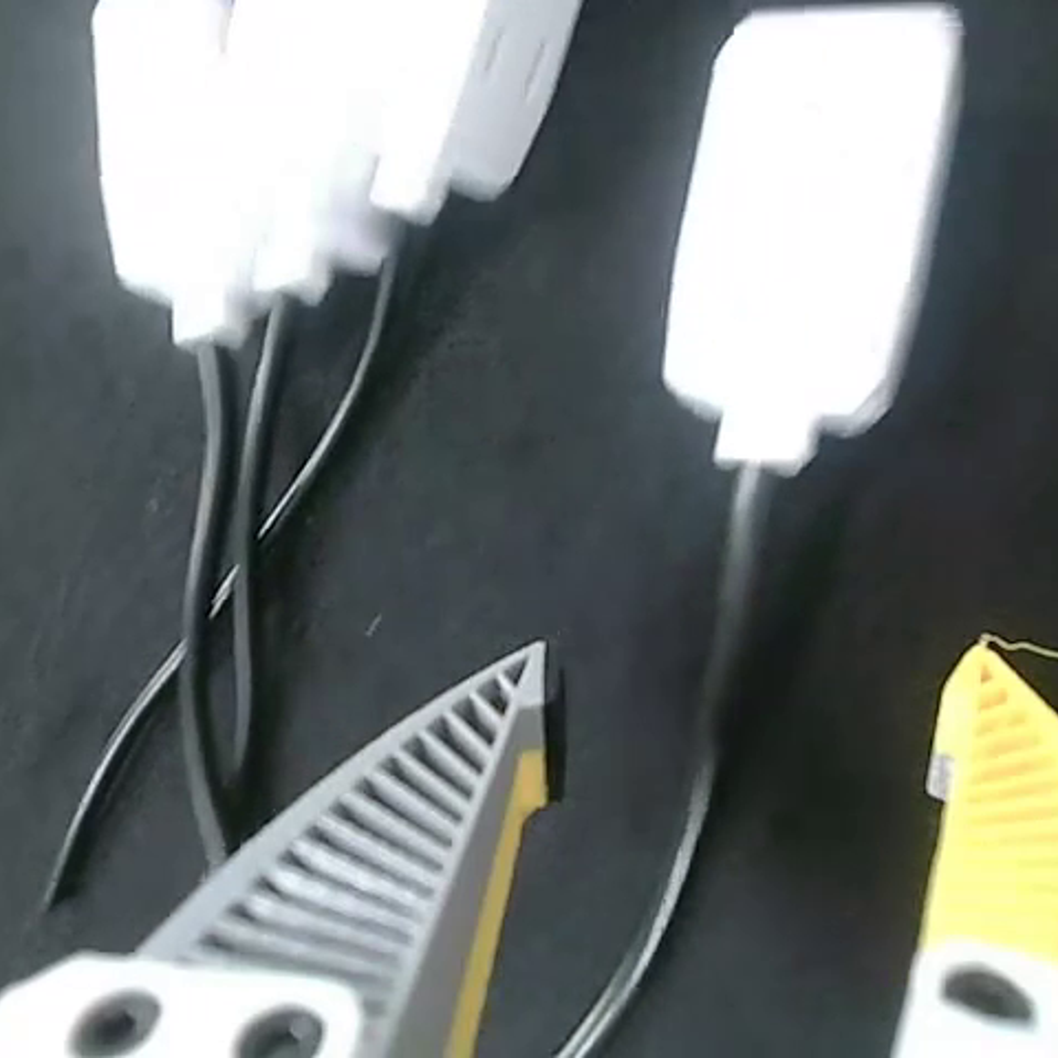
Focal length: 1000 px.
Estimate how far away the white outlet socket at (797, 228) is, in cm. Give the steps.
True size ≈ 3.3 cm
Endpoints: (686, 206), (928, 255)
Apparent size = sqrt((928 - 686)^2 + (255 - 206)^2) = 247 px
Distance from the camera = focal length * true size / apparent size = 1000 * 3.3 / 247 = 13.4 cm
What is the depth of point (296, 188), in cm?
15.6
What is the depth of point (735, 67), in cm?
13.9
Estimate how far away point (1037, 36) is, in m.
0.144
